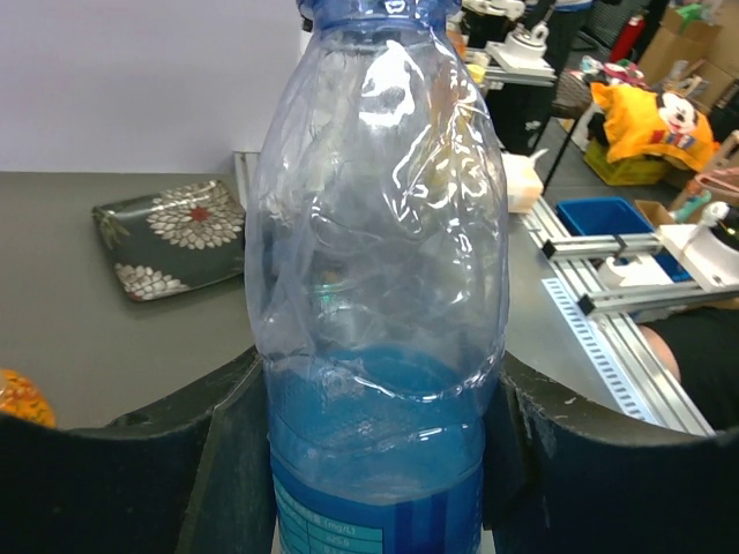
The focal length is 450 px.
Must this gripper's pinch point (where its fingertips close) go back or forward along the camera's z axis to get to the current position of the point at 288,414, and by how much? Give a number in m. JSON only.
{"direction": "back", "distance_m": 0.058}

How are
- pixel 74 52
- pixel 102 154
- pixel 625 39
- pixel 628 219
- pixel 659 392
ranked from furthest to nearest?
pixel 625 39 > pixel 628 219 > pixel 102 154 > pixel 659 392 > pixel 74 52

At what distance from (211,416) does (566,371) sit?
2.132ft

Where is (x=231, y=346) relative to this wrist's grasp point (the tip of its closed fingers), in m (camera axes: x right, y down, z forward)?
(-0.178, 0.066, 0.405)

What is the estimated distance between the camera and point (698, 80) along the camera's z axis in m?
3.223

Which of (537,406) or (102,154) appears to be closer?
(537,406)

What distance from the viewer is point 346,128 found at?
0.081 meters

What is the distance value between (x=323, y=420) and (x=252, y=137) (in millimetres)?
783

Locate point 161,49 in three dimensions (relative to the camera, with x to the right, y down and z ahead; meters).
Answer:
(-0.307, -0.328, 0.639)

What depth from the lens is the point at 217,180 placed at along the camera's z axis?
2.340ft

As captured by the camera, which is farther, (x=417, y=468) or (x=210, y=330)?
(x=210, y=330)

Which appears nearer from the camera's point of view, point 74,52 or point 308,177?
point 308,177

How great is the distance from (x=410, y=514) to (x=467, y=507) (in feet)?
0.035

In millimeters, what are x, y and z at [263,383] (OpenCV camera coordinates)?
(-25, 23, 99)

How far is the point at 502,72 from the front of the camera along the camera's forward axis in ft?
4.109

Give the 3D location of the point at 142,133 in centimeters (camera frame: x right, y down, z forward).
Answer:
(-37.4, -23.2, 71.9)

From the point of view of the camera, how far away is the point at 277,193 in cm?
8.7

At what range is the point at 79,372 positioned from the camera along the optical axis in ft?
1.616

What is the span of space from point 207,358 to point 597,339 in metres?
0.568

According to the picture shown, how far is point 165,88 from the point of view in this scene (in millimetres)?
679

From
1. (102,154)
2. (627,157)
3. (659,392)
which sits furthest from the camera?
(627,157)

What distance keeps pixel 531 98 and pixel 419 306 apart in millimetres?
1587

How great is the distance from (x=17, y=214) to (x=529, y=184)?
0.802 metres

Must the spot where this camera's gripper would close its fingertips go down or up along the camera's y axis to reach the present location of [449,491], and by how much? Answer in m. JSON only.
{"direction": "down", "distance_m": 0.022}

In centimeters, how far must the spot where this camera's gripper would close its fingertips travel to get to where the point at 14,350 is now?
53.0

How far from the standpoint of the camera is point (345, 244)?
82 millimetres

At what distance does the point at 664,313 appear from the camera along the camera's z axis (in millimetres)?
818
